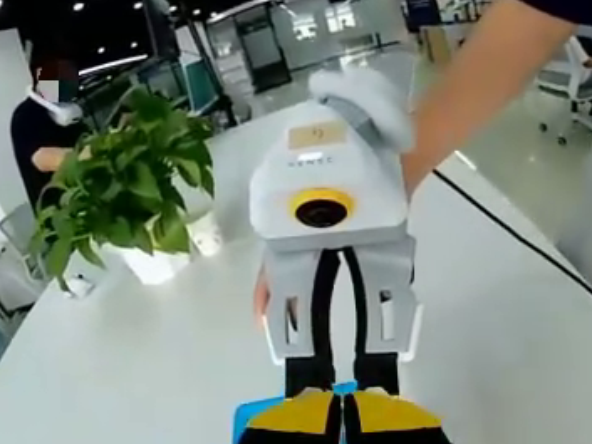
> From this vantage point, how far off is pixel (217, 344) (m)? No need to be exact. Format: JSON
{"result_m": 0.45}
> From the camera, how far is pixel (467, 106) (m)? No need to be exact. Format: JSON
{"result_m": 0.23}
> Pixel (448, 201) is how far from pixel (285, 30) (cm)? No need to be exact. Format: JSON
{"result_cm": 537}
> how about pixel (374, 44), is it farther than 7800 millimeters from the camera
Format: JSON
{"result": false}
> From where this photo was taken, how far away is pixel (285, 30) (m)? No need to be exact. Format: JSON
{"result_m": 5.00}
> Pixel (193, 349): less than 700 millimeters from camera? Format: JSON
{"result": true}
